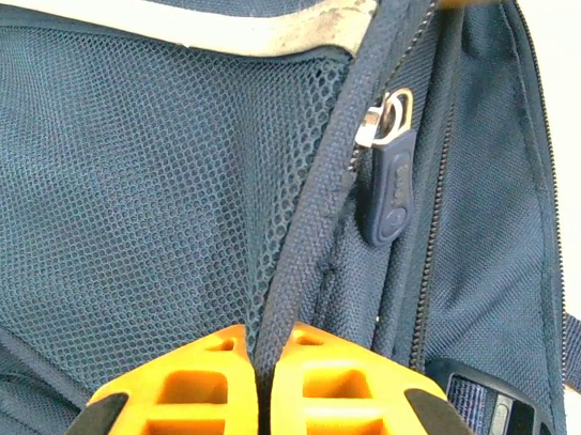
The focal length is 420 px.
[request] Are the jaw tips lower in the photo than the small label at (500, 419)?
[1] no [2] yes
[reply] 1
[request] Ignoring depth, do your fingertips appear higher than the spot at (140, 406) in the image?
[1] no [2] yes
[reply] 2
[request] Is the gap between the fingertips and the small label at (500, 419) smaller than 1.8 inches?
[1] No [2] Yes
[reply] 1
